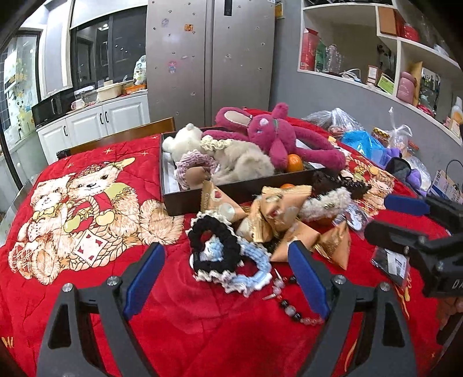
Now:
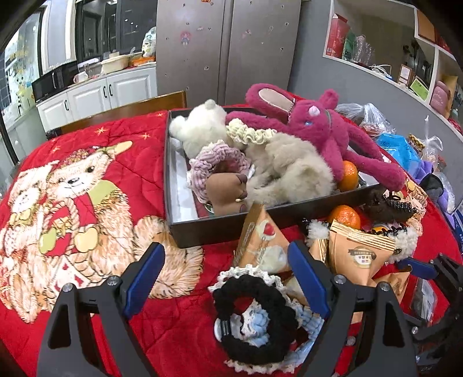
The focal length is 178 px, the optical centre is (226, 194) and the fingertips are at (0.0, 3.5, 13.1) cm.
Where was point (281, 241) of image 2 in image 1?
[229, 201]
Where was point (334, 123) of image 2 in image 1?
[280, 128]
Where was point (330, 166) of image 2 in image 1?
[273, 157]
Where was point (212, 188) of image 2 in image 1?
[188, 176]
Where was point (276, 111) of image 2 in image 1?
[238, 126]
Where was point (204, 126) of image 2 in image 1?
[185, 141]
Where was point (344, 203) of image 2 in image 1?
[288, 182]
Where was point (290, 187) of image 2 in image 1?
[239, 172]
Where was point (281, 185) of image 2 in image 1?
[234, 172]
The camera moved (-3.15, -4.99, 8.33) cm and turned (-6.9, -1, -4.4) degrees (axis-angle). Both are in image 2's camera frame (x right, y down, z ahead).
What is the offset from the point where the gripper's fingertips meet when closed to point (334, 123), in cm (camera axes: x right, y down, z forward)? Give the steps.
Match in image 1: (280, 128)
Lens distortion: too large to triangulate
Estimated depth ≈ 18.9 cm
Right of the camera ≈ 14.1 cm
Down from the camera ≈ -9.3 cm
From the fingertips = (right, down, depth) − fingertips = (14.1, -9.3, 18.9) − (0.0, 3.5, 13.1) = (14.1, -12.8, 5.8) cm
Between the fingers? no
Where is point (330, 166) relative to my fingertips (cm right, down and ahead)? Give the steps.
Match in image 1: (273, 157)
Lens distortion: too large to triangulate
Estimated depth ≈ 17.4 cm
Right of the camera ≈ 11.7 cm
Down from the camera ≈ -3.2 cm
From the fingertips = (right, down, depth) − fingertips = (11.7, -3.2, 17.4) − (0.0, 3.5, 13.1) = (11.7, -6.7, 4.3) cm
Between the fingers? no
